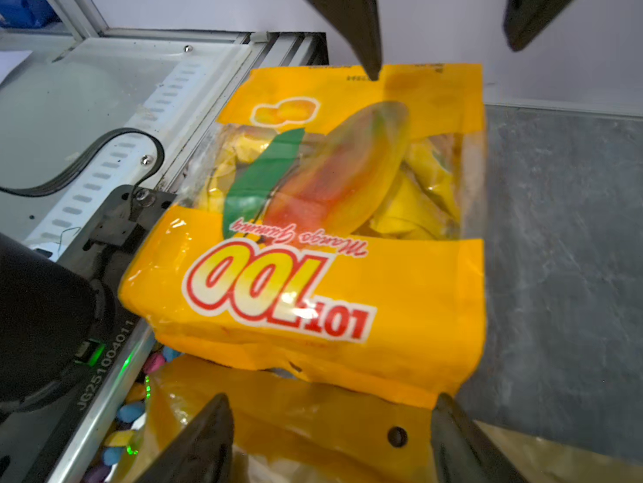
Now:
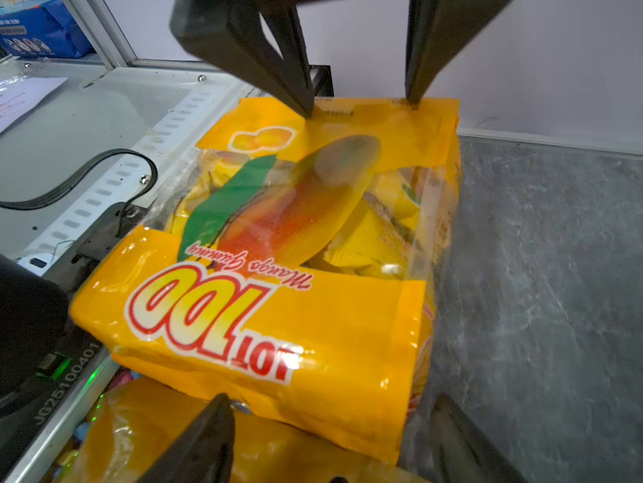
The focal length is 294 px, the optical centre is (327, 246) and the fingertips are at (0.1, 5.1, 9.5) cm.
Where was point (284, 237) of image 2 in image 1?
[330, 208]
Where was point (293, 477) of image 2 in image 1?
[352, 430]
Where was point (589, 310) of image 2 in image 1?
[598, 261]
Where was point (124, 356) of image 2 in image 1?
[171, 336]
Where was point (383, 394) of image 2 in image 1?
[458, 342]
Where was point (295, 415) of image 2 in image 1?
[353, 375]
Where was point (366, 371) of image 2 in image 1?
[440, 323]
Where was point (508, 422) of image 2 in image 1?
[535, 364]
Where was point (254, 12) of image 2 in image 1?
out of view
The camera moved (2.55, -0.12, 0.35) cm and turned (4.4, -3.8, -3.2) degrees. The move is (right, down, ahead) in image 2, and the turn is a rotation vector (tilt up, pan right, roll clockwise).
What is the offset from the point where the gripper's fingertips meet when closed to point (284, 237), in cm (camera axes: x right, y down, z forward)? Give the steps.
Same point in image 1: (330, 208)
Lens distortion: small
Corrected for the turn = (330, 208) rotated by (-4.4, 3.8, 3.2) degrees = (351, 231)
Parallax in x = 351 - 284 = 67 px
Pixels from centre = 351 - 327 = 24 px
Depth = (focal length · move right - pixels from centre · move ahead) / parallax = (294 · 2.55 - 24 · 0.35) / 67 = (749.7 - 8.4) / 67 = 741.3 / 67 = 11.1 cm
Right of the camera = (x - centre x) · depth / focal length = (284 - 327) · 11.1 / 294 = -1.6 cm
Down from the camera = (y - centre y) · depth / focal length = (237 - 246) · 11.1 / 294 = -0.3 cm
Offset = (right, down, depth) - fingertips = (-1.6, -0.3, 11.1) - (0.1, 5.1, 9.5) = (-1.7, -5.4, 1.6) cm
Between the fingers? no
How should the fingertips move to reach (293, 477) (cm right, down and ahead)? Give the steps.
Same point in image 1: (352, 430)
Lens distortion: small
Corrected for the turn = (352, 430) rotated by (-4.4, 3.8, 3.2) degrees = (362, 466)
Parallax in x = 362 - 293 = 69 px
Pixels from centre = 362 - 327 = 35 px
Depth = (focal length · move right - pixels from centre · move ahead) / parallax = (294 · 2.55 - 35 · 0.35) / 69 = (749.7 - 12.25) / 69 = 737.45 / 69 = 10.7 cm
Right of the camera ≈ -1.3 cm
Down from the camera ≈ 7.8 cm
Offset = (right, down, depth) - fingertips = (-1.3, 7.8, 10.7) - (0.1, 5.1, 9.5) = (-1.4, 2.7, 1.2) cm
Between the fingers? no
